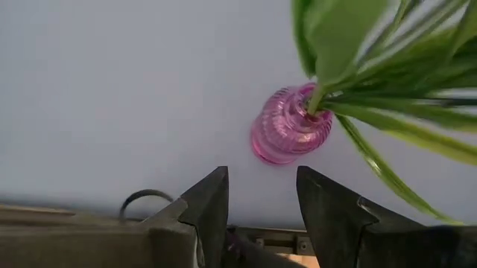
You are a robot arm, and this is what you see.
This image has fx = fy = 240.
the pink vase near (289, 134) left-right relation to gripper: right
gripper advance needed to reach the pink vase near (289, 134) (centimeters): 9
